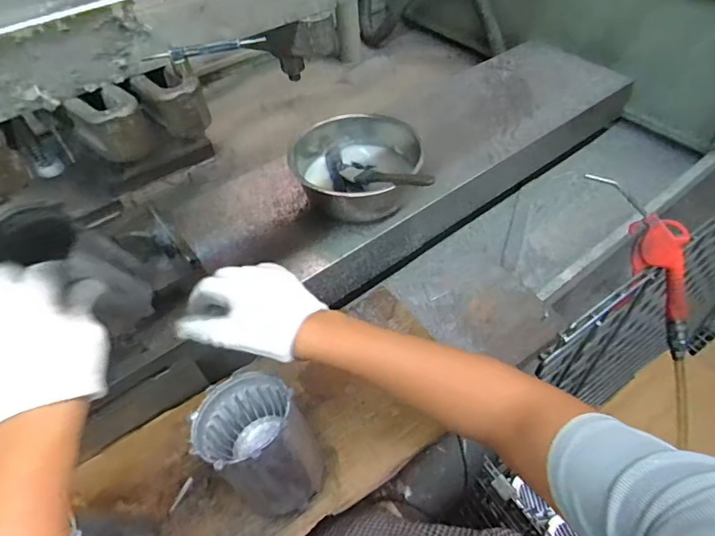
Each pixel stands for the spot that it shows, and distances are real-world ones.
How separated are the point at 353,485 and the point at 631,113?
3.333 ft

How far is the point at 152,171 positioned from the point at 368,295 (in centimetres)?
58.1

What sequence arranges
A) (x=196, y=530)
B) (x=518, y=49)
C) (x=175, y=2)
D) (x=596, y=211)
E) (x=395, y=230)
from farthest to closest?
(x=518, y=49)
(x=596, y=211)
(x=395, y=230)
(x=196, y=530)
(x=175, y=2)

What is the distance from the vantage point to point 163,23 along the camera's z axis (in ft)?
0.900

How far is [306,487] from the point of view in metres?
0.470

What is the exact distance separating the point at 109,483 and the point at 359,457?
27.0 cm

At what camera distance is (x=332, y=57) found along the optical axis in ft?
4.088

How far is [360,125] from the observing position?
71.7 cm

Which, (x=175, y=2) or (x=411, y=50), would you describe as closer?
(x=175, y=2)

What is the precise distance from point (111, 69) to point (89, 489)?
450mm

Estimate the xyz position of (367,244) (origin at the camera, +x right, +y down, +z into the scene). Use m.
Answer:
(0.015, -0.034, 0.669)

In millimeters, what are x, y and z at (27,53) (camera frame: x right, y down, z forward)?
(-165, -108, 247)

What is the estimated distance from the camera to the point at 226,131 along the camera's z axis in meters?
1.063

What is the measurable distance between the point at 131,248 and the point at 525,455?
18.84 inches

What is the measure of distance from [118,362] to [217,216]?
27.6 cm

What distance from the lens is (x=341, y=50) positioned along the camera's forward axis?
122.9 cm

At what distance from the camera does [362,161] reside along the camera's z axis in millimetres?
732

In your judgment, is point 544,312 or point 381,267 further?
point 381,267

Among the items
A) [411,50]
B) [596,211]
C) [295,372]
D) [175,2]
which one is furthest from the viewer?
[411,50]

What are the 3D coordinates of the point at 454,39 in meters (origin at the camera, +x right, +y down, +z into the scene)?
(0.251, -0.585, 1.185)

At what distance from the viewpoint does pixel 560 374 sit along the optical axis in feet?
2.057

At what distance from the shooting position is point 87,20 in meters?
0.252

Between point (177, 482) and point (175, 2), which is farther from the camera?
point (177, 482)
